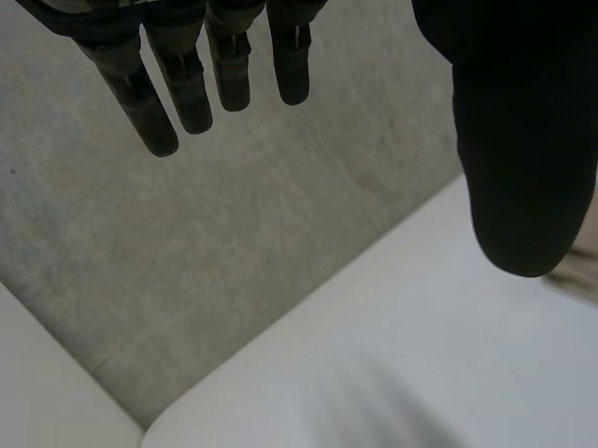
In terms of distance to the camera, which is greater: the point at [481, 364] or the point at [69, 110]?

point at [69, 110]

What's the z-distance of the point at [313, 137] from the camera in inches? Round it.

26

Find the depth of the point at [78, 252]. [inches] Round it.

24

